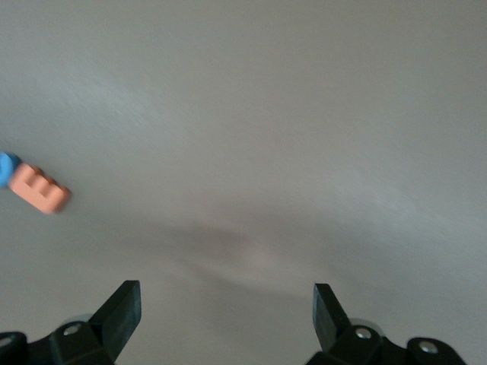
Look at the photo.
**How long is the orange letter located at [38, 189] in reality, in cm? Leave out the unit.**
3.6

